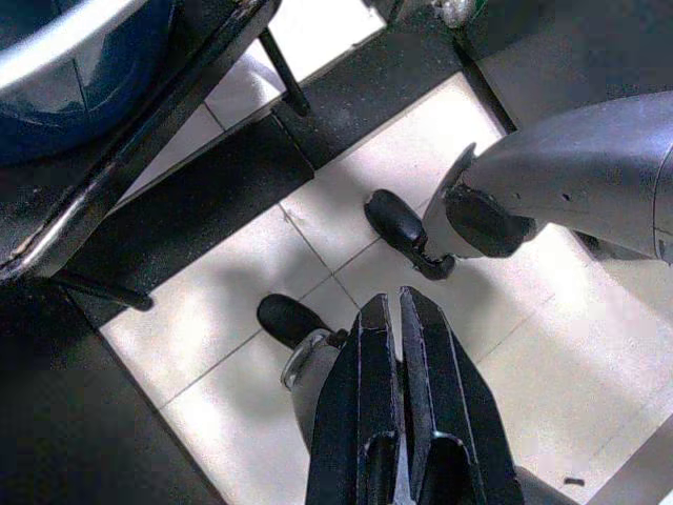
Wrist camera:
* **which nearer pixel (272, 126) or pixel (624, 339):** Pixel (272, 126).
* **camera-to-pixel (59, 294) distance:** 63.9 centimetres.
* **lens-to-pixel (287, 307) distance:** 67.5 centimetres.
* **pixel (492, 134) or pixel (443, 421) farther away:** Pixel (492, 134).
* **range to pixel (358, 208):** 71.8 centimetres.
